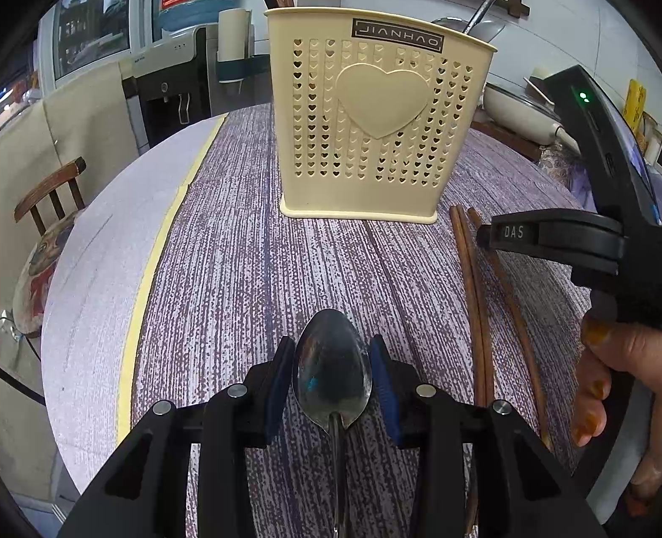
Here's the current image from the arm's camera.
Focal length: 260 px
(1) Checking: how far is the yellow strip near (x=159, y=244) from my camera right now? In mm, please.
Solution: 175
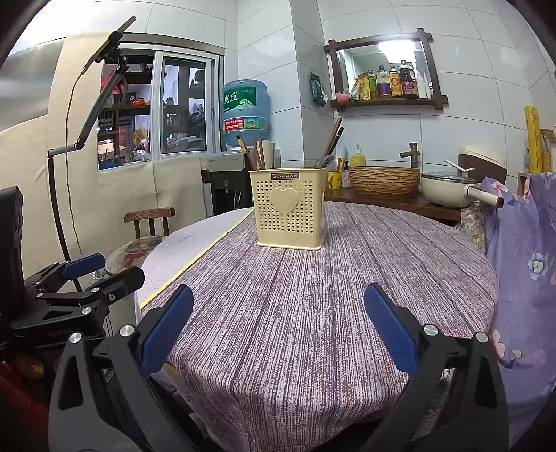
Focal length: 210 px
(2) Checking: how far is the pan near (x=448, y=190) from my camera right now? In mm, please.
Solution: 626
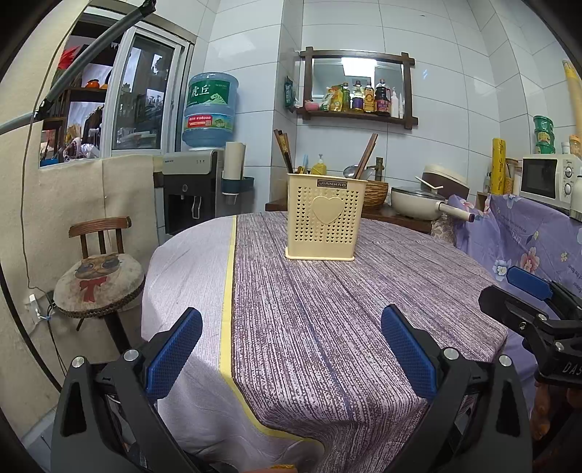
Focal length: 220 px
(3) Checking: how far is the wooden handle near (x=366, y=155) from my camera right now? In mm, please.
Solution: 409
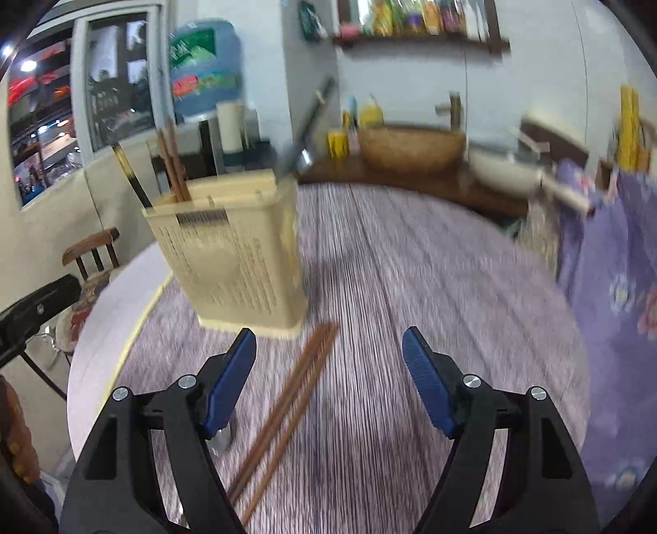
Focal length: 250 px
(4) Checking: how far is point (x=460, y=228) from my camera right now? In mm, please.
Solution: 435
